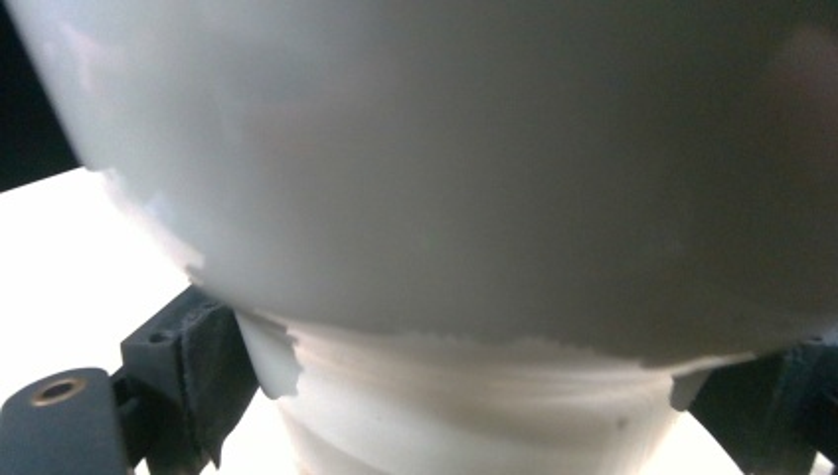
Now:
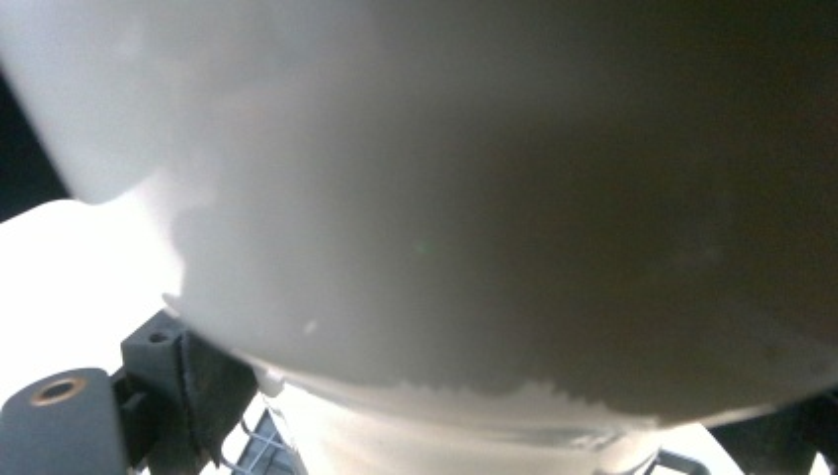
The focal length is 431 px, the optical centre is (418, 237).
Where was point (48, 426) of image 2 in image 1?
on the gripper
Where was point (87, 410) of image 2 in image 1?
on the gripper
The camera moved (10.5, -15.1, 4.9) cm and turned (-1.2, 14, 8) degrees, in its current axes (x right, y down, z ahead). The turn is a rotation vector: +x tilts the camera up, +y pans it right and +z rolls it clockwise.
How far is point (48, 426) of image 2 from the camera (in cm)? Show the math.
Match in image 1: it moves with the camera, so can't triangulate
Depth ≈ 5.7 cm
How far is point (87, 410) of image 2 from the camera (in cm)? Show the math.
Match in image 1: it moves with the camera, so can't triangulate
Depth ≈ 5.9 cm
